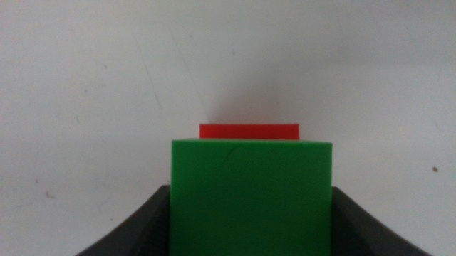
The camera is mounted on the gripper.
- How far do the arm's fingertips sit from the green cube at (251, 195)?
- ~1.4 cm
